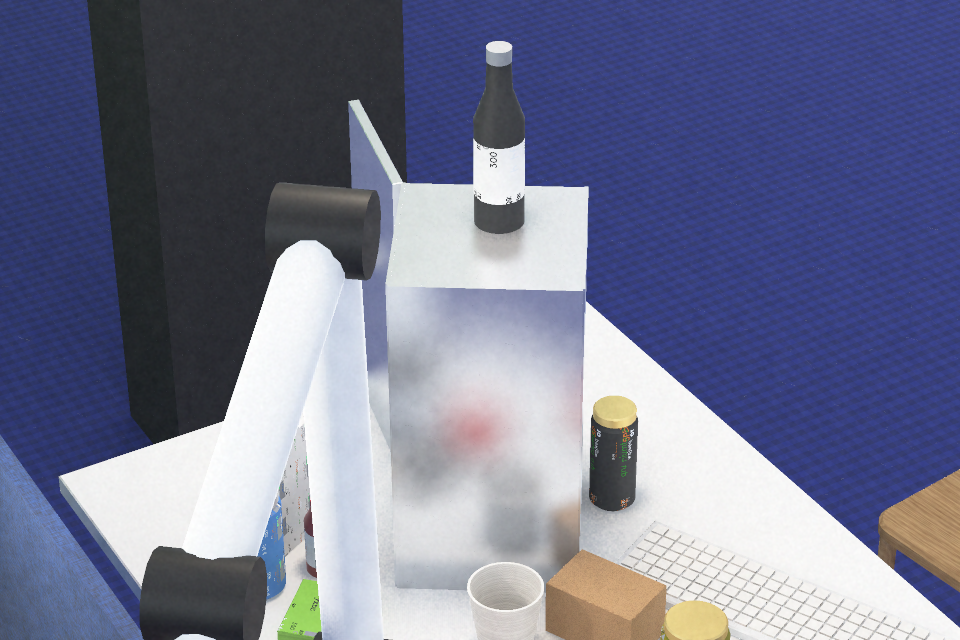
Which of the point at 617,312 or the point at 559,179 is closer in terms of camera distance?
the point at 617,312

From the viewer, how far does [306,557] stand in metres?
3.038

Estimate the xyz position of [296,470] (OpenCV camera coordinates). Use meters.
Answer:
(-0.229, 0.188, 3.033)

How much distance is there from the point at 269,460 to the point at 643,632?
83.5cm

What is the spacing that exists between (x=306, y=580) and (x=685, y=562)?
472 millimetres

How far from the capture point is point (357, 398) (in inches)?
95.10

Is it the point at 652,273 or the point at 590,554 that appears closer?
the point at 590,554

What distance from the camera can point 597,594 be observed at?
2.894m

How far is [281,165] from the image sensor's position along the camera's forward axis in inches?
173.37

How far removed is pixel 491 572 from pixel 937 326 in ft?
7.805

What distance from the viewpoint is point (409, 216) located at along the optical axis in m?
2.901

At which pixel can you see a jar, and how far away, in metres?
(613, 453), 3.089 metres

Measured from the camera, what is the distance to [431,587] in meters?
3.019

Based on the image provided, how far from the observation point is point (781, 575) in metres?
3.012

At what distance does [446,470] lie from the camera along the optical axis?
9.568ft

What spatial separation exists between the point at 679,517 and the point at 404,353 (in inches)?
20.18

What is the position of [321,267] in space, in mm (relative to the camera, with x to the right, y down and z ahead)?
(-148, -49, 2268)

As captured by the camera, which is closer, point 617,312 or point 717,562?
point 717,562

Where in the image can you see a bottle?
[499, 148]
